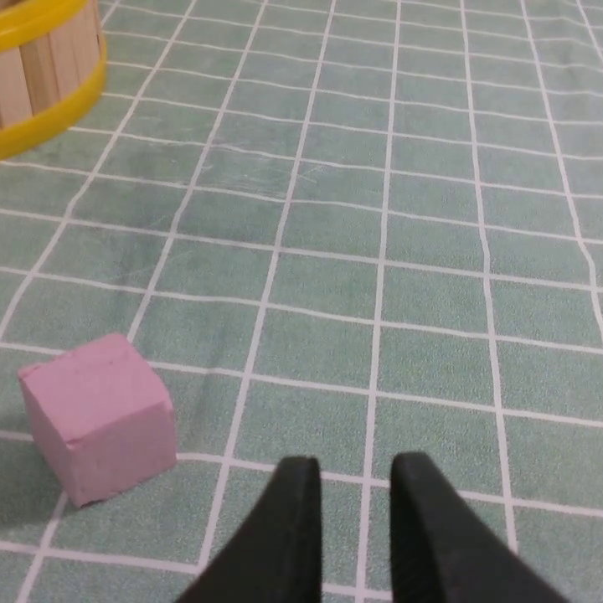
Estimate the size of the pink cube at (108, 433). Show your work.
Physical size ≈ 4.9 cm
Endpoints: (74, 349), (131, 488)
Size in the image = √((131 − 74)² + (488 − 349)²) = 150 px
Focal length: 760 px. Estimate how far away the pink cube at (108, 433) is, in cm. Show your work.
Distance from the camera = focal length × physical size ÷ size in the image = 760 × 4.9 ÷ 150 = 24.8 cm
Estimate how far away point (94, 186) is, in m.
0.376
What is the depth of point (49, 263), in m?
0.330
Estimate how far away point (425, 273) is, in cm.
34.8
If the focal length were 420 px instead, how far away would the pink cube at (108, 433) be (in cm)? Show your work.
Distance from the camera = focal length × physical size ÷ size in the image = 420 × 4.9 ÷ 150 = 13.7 cm
